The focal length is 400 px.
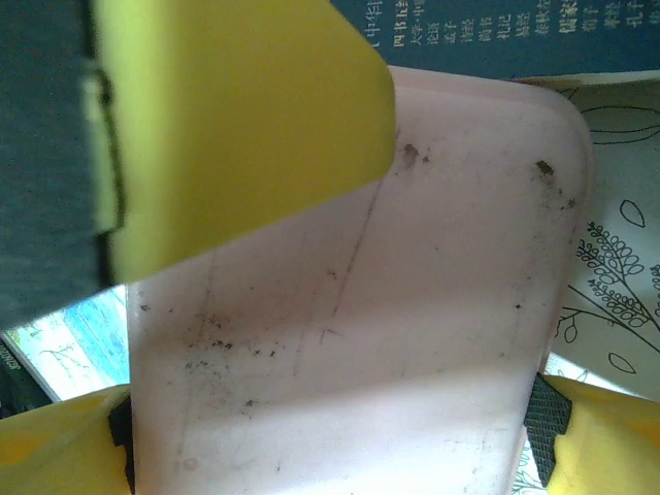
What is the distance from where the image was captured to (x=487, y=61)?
8.8 cm

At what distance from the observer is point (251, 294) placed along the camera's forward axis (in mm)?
70

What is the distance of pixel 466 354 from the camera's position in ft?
0.265

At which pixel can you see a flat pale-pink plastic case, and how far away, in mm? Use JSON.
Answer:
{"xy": [361, 310], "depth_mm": 74}

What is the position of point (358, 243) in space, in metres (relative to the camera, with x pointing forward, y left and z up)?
(0.071, -0.004, 0.001)

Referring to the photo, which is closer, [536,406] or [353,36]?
[353,36]

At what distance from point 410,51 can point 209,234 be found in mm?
83

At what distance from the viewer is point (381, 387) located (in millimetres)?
79

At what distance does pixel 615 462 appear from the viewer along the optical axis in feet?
0.216

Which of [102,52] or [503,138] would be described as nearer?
[102,52]

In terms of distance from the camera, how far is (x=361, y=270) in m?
0.072

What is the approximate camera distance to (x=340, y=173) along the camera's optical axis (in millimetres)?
45

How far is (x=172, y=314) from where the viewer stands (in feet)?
0.225

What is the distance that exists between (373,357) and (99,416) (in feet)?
0.174

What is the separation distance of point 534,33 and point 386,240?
55 mm

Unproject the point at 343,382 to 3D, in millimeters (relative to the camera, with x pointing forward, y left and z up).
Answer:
(78, -2, -26)

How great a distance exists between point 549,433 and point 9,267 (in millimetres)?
97

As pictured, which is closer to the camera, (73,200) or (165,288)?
(73,200)
